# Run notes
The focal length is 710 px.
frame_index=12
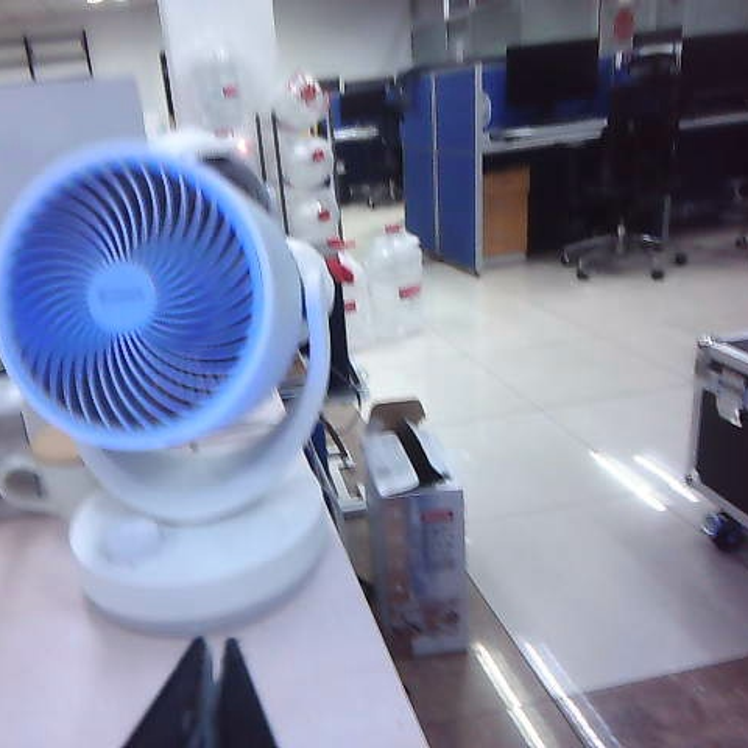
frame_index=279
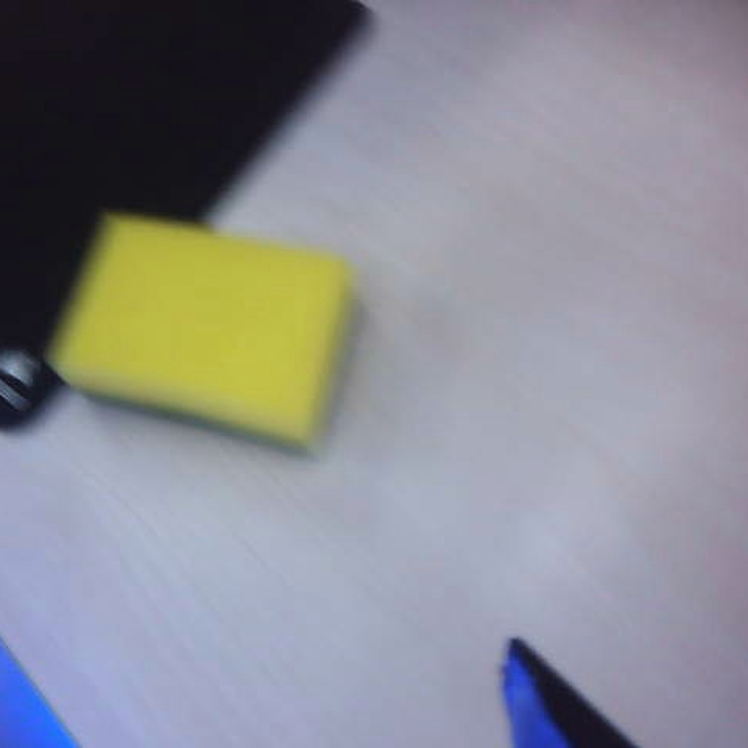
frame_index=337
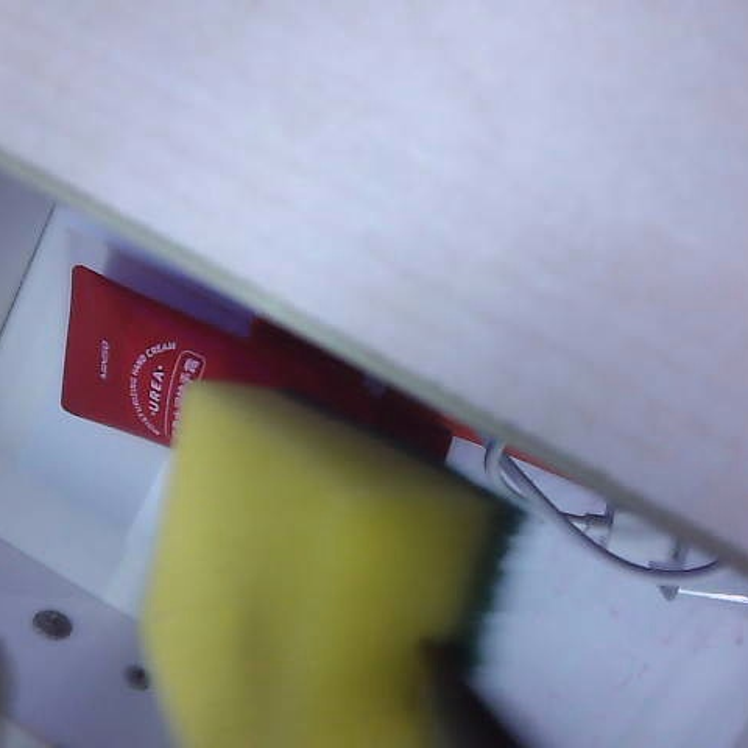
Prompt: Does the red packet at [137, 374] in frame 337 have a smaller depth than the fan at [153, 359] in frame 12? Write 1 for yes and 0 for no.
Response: 1

